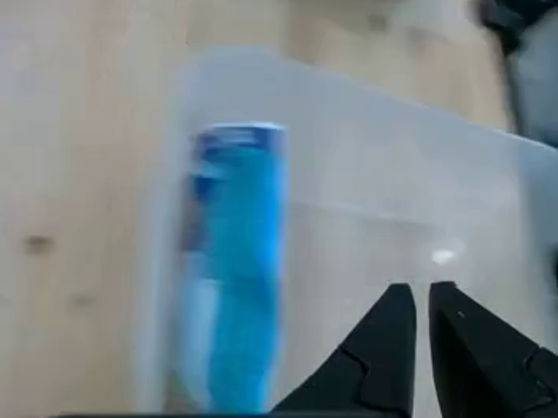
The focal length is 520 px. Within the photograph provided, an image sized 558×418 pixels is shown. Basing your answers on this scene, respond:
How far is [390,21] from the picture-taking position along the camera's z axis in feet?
1.099

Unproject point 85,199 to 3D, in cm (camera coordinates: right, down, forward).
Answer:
(-7.3, -0.4, 21.2)

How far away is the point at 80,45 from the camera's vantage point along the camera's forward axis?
235mm

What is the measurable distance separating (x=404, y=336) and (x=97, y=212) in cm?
16.2

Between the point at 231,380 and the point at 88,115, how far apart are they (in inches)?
4.89

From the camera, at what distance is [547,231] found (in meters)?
0.239

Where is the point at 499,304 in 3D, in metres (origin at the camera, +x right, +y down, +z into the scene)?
(0.129, 0.056, 0.284)

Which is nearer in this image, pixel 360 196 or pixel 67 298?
pixel 67 298

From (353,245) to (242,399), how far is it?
10.7 centimetres

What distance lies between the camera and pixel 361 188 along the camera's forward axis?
272 millimetres

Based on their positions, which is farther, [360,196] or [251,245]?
[360,196]

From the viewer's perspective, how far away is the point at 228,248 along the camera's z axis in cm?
18.3

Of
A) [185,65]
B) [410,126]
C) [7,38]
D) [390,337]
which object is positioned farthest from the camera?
[410,126]

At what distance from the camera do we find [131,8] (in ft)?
0.831

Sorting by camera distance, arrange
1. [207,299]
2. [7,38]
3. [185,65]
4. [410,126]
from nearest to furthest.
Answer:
[207,299] < [7,38] < [185,65] < [410,126]

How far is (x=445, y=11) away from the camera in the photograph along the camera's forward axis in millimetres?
370

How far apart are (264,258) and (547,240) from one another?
0.150 meters

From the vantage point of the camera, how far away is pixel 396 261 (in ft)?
0.867

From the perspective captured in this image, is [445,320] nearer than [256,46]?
Yes

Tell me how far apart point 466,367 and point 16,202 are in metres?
0.177

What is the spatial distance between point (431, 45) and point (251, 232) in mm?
234

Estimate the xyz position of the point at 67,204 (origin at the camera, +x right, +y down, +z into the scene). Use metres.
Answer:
(-0.078, -0.002, 0.209)

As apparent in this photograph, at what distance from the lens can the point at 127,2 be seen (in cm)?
25.3
